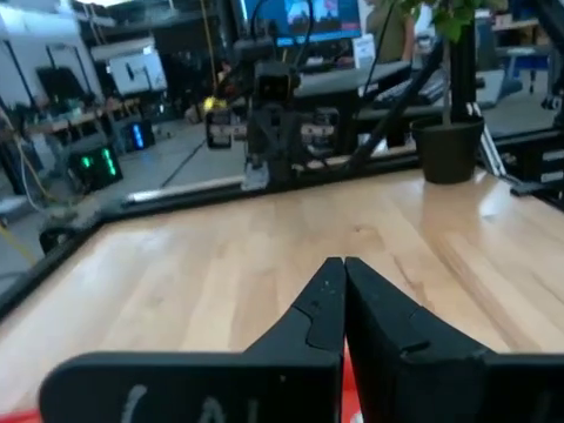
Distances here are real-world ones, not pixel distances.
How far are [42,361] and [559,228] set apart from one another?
602mm

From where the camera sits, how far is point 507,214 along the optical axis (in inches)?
19.57

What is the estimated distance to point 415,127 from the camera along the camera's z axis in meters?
0.668

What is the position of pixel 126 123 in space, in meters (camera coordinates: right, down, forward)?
(-2.254, -1.272, 5.675)

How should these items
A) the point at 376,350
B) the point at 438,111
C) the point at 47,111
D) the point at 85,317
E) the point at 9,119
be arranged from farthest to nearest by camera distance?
1. the point at 47,111
2. the point at 9,119
3. the point at 438,111
4. the point at 85,317
5. the point at 376,350

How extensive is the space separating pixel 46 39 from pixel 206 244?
226.79 inches

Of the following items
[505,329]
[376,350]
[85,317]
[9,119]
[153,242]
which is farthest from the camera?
[9,119]

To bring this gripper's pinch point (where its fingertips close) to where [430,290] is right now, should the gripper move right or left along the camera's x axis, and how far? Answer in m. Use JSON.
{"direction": "right", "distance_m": 0.136}

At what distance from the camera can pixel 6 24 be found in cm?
481.8

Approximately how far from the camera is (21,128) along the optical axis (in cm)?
457.9

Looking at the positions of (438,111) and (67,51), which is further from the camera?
(67,51)

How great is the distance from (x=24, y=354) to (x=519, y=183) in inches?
27.37

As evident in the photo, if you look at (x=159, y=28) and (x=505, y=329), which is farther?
(x=159, y=28)

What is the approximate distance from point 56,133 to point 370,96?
16.130 feet

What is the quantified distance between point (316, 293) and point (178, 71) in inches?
245.51

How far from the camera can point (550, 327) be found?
0.987ft

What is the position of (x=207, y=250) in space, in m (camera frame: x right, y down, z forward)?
(-0.111, 0.059, 0.578)

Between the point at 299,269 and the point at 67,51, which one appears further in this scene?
the point at 67,51

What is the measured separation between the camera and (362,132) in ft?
3.491

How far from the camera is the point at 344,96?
105.3 centimetres

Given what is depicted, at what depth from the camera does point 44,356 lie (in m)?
0.414

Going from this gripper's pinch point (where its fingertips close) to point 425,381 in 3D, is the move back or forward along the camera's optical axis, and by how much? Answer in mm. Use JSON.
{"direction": "back", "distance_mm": 61}

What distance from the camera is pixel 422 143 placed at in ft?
2.070

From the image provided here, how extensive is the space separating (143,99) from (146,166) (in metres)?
1.125

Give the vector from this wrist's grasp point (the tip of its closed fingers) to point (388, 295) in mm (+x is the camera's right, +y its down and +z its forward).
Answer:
(5, -2, -29)

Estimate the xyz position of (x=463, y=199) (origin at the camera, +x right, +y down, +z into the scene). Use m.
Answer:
(0.280, -0.019, 0.569)

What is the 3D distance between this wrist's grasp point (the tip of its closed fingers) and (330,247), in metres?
0.408
